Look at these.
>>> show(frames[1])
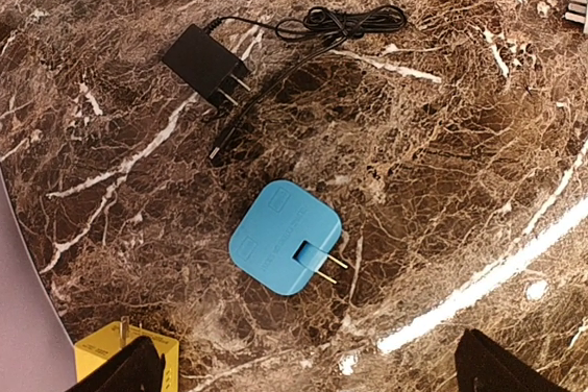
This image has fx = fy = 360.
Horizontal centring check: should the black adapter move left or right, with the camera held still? right
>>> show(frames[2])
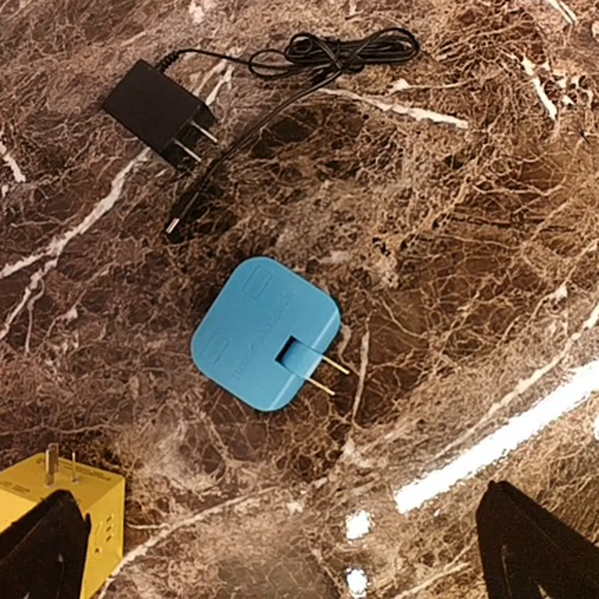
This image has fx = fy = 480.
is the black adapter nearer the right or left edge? left
